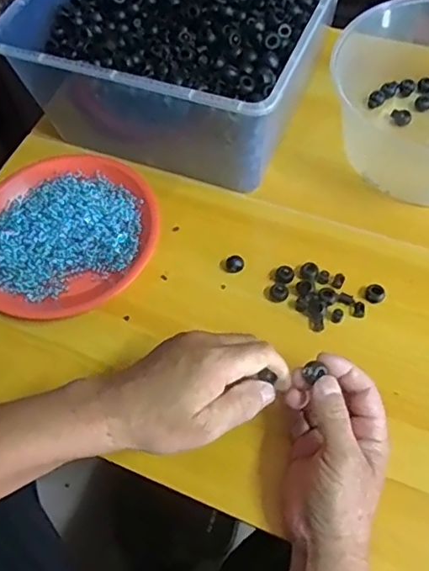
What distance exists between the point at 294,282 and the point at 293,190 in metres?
0.124

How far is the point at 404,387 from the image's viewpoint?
0.479m

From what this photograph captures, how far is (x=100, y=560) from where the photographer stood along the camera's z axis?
873mm

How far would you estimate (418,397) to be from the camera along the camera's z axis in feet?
1.557

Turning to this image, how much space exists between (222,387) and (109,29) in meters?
0.443

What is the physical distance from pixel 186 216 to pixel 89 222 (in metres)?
0.100

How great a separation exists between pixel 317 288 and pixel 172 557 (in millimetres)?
562

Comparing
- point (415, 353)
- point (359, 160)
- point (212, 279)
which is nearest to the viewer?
point (415, 353)

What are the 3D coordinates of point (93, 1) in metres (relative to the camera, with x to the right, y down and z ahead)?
(-0.134, -0.316, 0.612)

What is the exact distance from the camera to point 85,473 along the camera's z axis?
0.964 metres

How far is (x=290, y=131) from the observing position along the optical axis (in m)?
0.621

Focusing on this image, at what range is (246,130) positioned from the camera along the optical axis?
503 millimetres

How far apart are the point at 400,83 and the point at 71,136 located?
0.404 meters

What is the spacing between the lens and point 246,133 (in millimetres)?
506

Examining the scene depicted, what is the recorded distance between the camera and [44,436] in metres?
0.363

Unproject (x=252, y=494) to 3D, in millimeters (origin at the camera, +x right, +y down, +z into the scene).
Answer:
(31, 170, 449)

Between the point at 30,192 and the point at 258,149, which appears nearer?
the point at 258,149

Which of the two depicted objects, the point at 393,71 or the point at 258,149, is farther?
the point at 393,71

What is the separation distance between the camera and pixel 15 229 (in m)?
0.553

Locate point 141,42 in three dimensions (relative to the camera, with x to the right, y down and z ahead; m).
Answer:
(-0.081, -0.272, 0.617)

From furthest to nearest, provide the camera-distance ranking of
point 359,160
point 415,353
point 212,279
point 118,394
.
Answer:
point 359,160
point 212,279
point 415,353
point 118,394

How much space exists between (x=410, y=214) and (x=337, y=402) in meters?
0.264

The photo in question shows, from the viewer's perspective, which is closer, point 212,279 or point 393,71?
point 212,279
